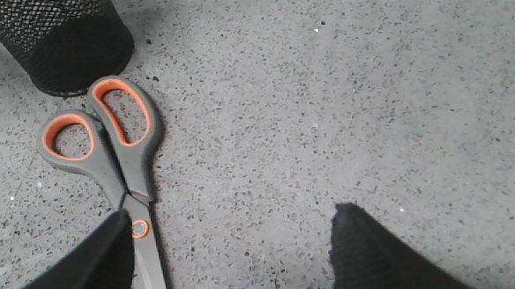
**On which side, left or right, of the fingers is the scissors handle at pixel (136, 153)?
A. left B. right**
A

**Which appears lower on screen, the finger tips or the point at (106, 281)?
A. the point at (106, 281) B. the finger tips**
A

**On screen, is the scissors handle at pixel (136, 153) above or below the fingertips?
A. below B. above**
B

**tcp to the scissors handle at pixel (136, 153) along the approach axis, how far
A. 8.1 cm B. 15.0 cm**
B

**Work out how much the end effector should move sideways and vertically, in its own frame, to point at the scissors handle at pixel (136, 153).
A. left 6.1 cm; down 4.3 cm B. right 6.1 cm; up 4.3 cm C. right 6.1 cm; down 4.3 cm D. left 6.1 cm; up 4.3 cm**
A

